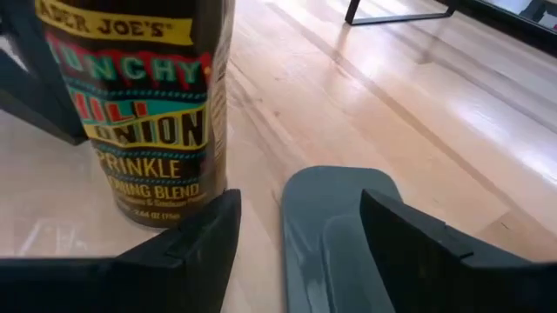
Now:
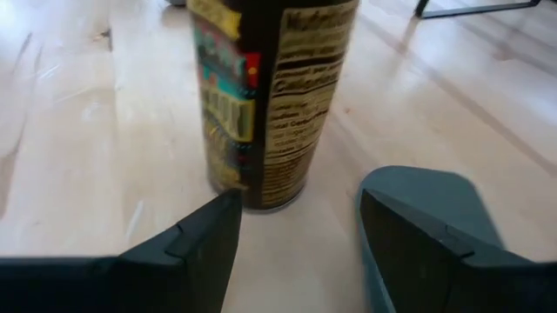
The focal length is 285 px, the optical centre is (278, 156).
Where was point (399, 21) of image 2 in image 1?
[332, 27]
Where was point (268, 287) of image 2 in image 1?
hidden
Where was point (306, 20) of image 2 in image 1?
moved
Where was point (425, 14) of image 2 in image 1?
[355, 21]
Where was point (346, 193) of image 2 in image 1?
[271, 195]
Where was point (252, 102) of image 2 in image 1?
moved
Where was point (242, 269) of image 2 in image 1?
hidden
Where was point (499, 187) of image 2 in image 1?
[416, 181]
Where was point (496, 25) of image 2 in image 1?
[419, 34]
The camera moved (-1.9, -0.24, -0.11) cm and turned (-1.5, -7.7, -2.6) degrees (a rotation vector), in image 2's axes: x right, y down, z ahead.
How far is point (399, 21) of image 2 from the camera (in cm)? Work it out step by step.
Match in image 1: (332, 27)
Lens distortion: small
Without the rotation = (332, 27) rotated by (1.5, 7.7, 2.6) degrees = (380, 16)
Disparity in x = 380 - 399 = -19 px
Pixels from centre = 380 - 278 = 102 px
Depth = (focal length * move right - pixels from centre * move ahead) / disparity = (285 * (-1.9) - 102 * (-0.11)) / (-19) = (-541.5 - (-11.22)) / (-19) = -530.28 / (-19) = 27.9 cm
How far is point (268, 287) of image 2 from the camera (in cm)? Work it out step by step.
Match in image 1: hidden, so can't triangulate
Depth ≈ 10.7 cm
